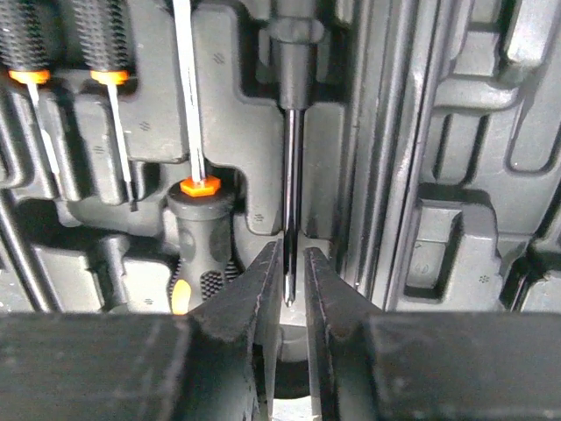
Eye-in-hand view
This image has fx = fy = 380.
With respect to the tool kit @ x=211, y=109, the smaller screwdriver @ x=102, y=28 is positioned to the left in the frame.
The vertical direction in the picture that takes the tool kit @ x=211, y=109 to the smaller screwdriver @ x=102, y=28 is up.
